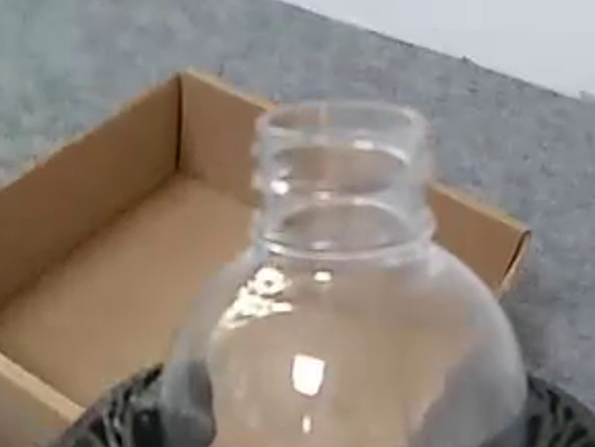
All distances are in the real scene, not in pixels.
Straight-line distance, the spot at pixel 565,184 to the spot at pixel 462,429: 33 cm.
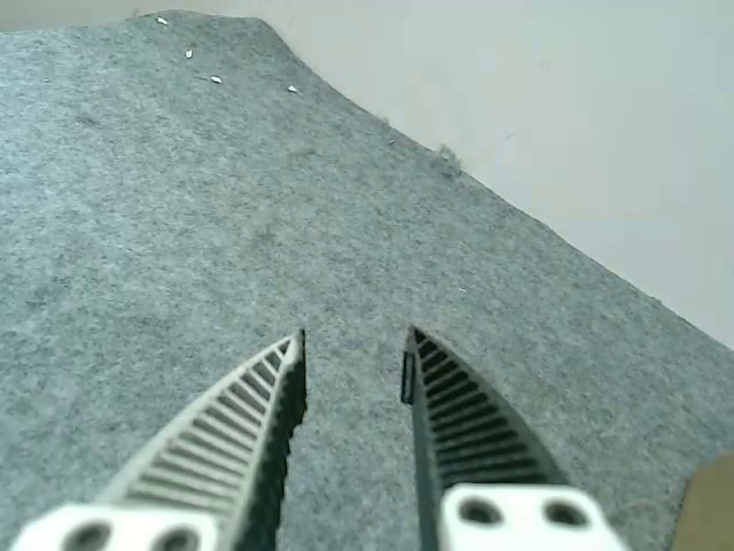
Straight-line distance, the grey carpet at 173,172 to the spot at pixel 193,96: 10 cm.
